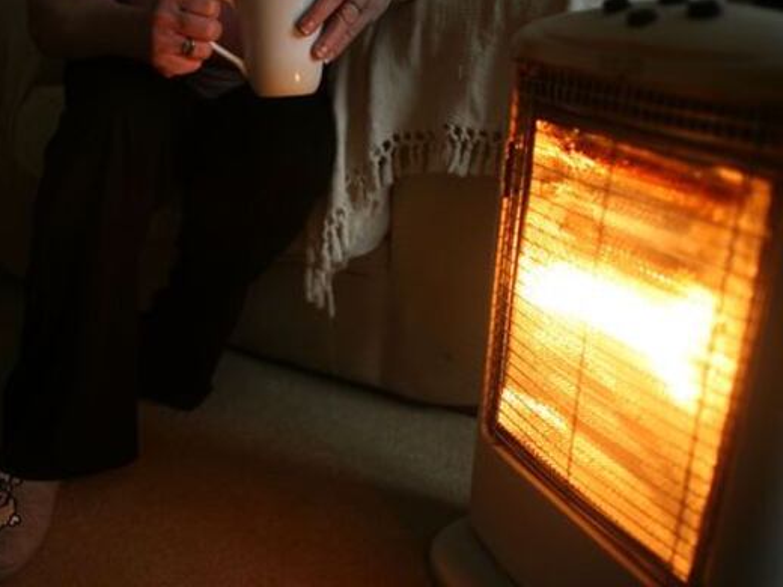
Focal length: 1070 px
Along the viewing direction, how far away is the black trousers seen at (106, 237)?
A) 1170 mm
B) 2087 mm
A
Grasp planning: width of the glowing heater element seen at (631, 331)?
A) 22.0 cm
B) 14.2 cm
A
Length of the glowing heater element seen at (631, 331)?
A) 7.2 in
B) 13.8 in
B
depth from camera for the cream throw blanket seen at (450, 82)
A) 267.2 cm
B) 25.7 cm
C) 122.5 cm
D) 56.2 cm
C
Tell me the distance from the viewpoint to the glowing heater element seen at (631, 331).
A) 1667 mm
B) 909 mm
B
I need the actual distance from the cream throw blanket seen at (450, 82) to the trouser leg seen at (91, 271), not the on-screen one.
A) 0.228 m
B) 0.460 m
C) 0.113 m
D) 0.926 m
B
